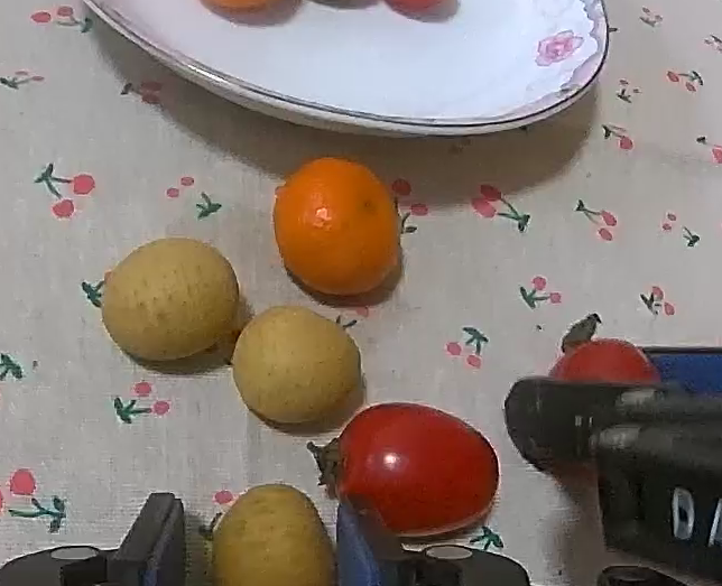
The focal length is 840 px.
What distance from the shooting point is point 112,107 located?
227 millimetres

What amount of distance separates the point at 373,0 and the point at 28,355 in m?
0.172

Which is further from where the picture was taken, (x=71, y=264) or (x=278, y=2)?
(x=278, y=2)

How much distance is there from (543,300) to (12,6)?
0.187 metres

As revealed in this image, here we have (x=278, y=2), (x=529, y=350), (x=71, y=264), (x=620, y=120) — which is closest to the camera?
(x=71, y=264)

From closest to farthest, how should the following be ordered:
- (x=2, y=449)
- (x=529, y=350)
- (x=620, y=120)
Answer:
(x=2, y=449) → (x=529, y=350) → (x=620, y=120)

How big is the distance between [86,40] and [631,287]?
0.182 metres

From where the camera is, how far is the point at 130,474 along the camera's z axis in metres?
0.175

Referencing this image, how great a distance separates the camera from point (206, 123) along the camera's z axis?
23.3cm

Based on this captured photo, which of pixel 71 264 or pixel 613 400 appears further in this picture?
pixel 71 264

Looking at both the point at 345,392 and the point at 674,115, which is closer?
the point at 345,392

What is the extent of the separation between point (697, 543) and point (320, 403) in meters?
0.093

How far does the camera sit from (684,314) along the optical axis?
24.9 centimetres

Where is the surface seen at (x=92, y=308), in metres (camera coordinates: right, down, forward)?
(-0.064, 0.004, 0.193)

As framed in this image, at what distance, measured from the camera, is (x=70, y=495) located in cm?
16.8

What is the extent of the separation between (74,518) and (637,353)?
13.8 cm

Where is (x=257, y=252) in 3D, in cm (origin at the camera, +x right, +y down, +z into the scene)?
(-2.7, -1.0, 21.6)

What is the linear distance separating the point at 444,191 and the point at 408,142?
19mm

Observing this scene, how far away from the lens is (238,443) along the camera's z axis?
0.612 ft

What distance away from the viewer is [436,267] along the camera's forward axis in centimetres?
23.1

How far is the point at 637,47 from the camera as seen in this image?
324 mm

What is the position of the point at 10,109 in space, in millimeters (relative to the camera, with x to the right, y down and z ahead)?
(-96, -52, 215)

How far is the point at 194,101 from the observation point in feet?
0.775
